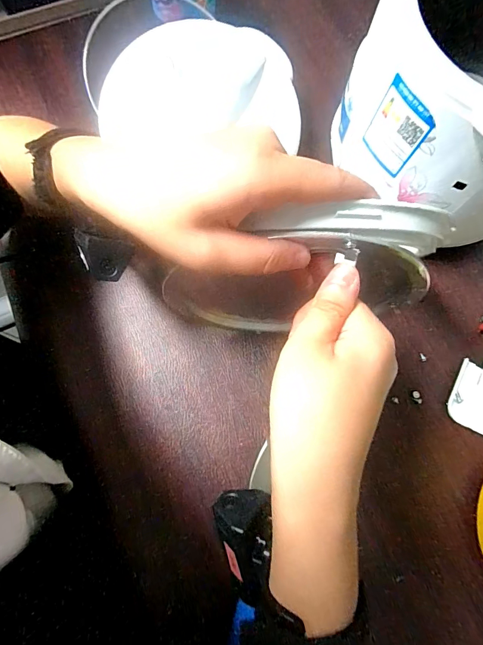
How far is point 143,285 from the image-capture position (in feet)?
1.25

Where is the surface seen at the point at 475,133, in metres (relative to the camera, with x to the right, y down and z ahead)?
(0.150, -0.121, 0.243)

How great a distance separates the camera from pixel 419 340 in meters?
0.38

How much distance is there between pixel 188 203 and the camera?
0.17 metres

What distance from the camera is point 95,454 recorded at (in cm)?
34.6

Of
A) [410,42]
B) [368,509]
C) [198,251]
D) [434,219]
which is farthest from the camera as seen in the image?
[368,509]

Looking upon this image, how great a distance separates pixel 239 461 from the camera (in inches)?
13.45

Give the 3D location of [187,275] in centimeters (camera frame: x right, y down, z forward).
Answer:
(-4.5, -3.9, 30.7)

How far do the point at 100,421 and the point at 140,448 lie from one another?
4.6cm

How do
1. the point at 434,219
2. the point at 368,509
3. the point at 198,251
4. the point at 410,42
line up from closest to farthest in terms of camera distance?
the point at 198,251, the point at 434,219, the point at 410,42, the point at 368,509

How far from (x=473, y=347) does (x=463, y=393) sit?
51 mm

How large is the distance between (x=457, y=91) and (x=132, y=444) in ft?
1.21

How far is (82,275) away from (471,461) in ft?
1.34

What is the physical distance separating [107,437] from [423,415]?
0.30 m

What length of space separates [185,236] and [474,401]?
0.33 meters

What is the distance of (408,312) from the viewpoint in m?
0.38

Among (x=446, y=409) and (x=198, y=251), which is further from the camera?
(x=446, y=409)

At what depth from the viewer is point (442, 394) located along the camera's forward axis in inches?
14.25

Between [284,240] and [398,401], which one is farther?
[398,401]

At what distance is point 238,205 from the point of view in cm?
16.9

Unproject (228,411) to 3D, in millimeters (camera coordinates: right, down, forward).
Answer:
(-13, 85, 354)

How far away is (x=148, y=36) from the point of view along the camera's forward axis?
372 millimetres

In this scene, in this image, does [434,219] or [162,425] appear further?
[162,425]
